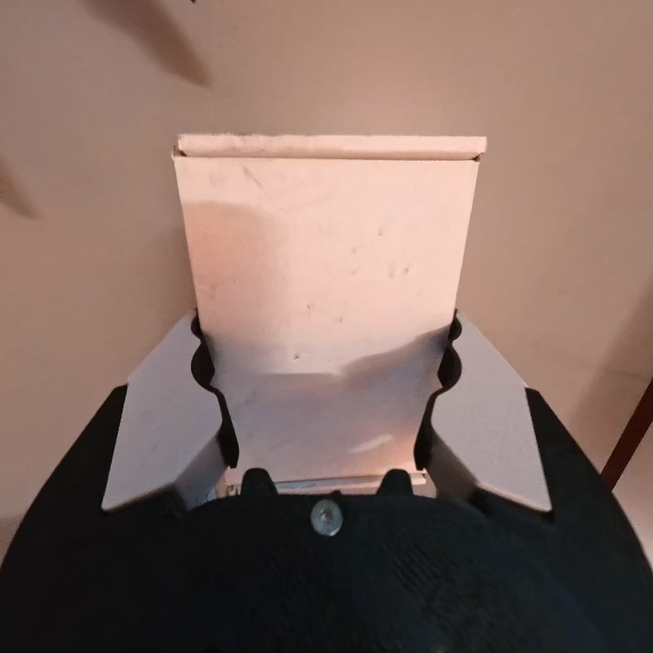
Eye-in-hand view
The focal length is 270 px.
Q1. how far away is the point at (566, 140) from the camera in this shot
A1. 14.5cm

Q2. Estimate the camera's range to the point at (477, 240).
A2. 15.9cm

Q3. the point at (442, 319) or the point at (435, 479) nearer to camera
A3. the point at (435, 479)

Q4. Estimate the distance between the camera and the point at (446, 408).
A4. 7.5cm

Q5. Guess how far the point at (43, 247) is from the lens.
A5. 14.2cm

